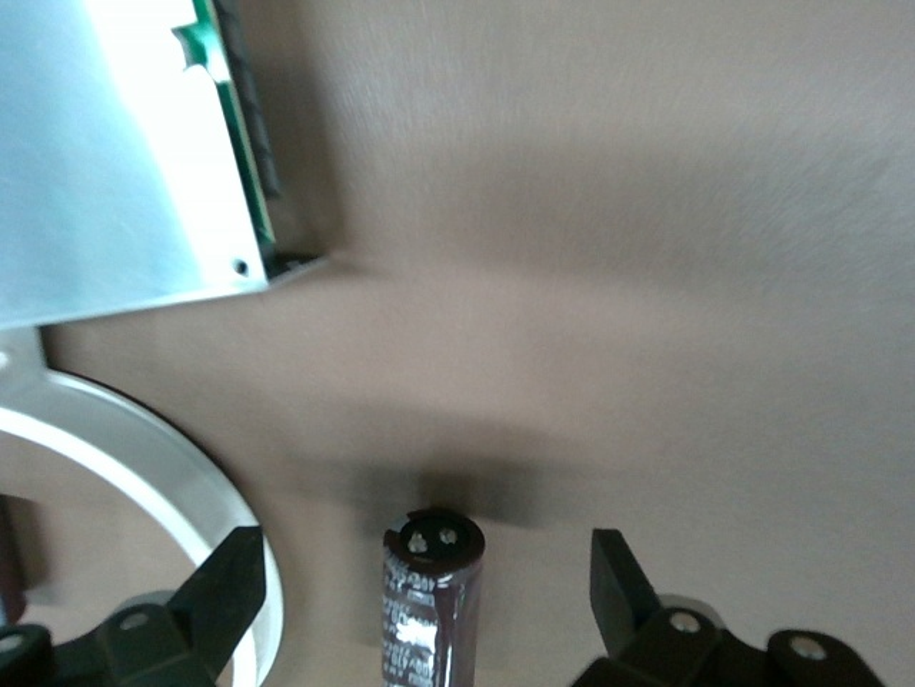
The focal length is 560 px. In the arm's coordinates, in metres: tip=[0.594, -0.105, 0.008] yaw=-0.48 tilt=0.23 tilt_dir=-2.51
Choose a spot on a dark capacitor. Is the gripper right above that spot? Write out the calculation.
Dark capacitor: at (431, 603)
Going straight down, the gripper lands at: (427, 559)
Offset right in the image ≈ 0.003 m
Offset up in the image ≈ -0.004 m
Image right, in the arm's axes = (cos(yaw), sin(yaw)) = (cos(-0.48), sin(-0.48)) = (0.887, -0.462)
Image up, in the arm's axes = (-sin(yaw), cos(yaw)) = (0.462, 0.887)
Move = offset right · image right + offset up · image up = 0.003 · (0.887, -0.462) + (-0.004) · (0.462, 0.887) = (0.001, -0.005) m
New position = tip + move = (0.594, -0.105) + (0.001, -0.005) = (0.595, -0.110) m
Distance to move = √(0.001² + (-0.005)²) = 0.005 m
Lined up (within 0.02 m)? 0.005 < 0.02, so yes
